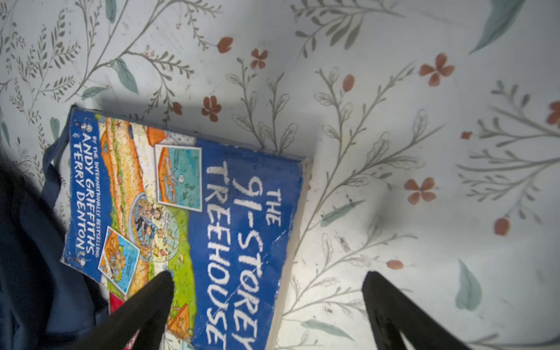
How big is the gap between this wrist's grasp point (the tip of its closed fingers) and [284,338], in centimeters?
8.8

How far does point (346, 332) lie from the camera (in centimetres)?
13.0

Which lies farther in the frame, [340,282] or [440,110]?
[340,282]

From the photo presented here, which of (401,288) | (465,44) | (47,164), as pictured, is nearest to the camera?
(465,44)

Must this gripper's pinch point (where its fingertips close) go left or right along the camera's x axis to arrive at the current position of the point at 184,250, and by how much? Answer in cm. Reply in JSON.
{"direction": "left", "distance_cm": 5.7}

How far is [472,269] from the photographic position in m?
0.099

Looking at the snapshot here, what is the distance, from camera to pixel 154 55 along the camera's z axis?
152 millimetres

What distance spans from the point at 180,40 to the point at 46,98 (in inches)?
7.71

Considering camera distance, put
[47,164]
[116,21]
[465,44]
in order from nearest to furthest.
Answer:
[465,44] → [116,21] → [47,164]

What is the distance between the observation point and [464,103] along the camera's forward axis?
0.298 feet

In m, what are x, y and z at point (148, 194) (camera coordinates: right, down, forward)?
(-0.087, 0.017, 0.140)

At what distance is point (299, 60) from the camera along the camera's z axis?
0.114 m

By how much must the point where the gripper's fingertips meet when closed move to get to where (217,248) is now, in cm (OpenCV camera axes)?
(-3.2, -0.5, 2.8)

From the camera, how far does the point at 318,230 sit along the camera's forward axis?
12.6 centimetres

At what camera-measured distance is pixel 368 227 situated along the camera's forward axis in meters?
0.115

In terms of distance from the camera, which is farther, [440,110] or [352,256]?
[352,256]

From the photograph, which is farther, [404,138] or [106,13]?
[106,13]

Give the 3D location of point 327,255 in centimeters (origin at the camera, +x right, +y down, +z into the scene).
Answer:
(3.7, 5.1, 12.6)

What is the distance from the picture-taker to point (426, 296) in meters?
0.109

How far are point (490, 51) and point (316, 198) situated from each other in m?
0.100

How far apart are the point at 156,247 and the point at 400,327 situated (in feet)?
0.484

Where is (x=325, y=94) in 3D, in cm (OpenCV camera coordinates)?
(3.1, -4.0, 11.2)

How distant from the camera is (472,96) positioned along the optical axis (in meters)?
0.089

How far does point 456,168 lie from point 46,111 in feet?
1.200

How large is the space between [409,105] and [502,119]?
36 millimetres

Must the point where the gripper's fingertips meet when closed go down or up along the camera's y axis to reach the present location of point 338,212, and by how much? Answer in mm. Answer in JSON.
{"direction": "up", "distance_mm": 26}

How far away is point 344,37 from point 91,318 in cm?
35.8
